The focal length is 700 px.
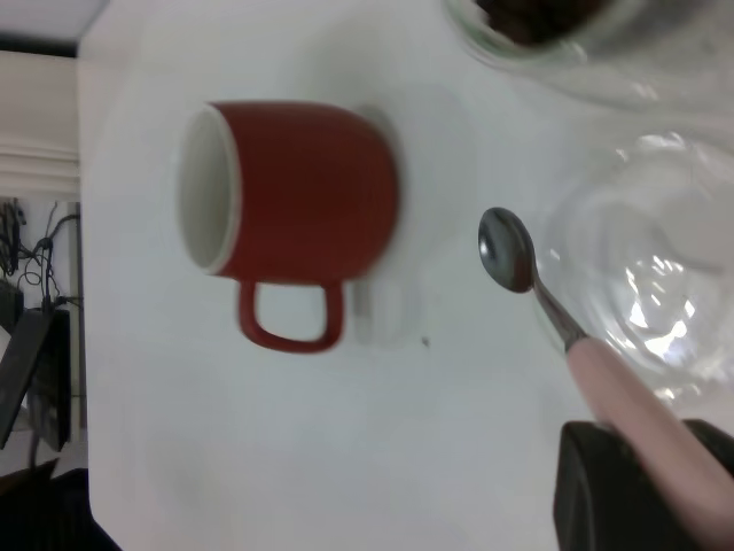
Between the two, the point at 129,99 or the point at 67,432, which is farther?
the point at 67,432

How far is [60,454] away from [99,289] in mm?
657

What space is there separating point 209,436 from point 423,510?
271 mm

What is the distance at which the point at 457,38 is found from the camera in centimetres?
31.5

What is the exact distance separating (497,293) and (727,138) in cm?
11.1

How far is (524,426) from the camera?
11.48 inches

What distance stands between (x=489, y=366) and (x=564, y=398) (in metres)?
0.041

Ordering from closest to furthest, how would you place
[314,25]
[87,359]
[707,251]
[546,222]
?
[707,251] → [546,222] → [314,25] → [87,359]

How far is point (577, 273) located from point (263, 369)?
0.275 metres

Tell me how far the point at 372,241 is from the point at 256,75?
196 mm

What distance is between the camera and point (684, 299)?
0.232m

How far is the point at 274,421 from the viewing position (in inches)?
18.69

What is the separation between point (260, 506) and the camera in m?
0.493

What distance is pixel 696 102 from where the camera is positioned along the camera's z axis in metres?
0.225

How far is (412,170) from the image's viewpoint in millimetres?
345

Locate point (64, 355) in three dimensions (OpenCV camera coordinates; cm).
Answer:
(-55.9, 13.8, 132.8)

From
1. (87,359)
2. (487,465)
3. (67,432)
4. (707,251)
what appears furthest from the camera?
(67,432)

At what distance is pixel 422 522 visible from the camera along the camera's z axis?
0.348 meters

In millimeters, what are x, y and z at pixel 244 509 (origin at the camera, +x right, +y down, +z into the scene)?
(-85, 166, 515)

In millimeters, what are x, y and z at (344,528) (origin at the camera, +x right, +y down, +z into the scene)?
(-9, 142, 405)

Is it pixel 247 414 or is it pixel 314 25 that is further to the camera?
pixel 247 414

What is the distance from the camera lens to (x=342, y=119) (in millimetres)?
343

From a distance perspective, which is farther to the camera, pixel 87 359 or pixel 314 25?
pixel 87 359
